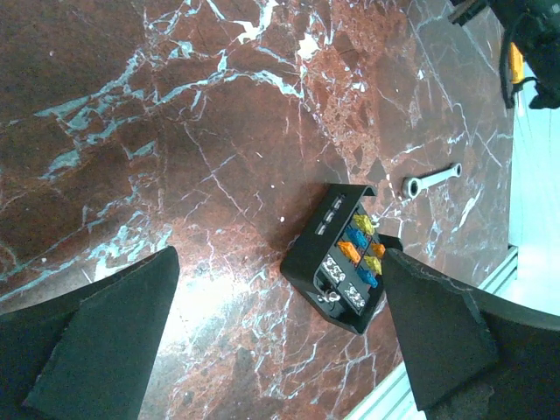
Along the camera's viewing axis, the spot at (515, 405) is 7 centimetres out.
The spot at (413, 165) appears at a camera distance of 36 centimetres.
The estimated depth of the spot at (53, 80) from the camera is 14 centimetres.
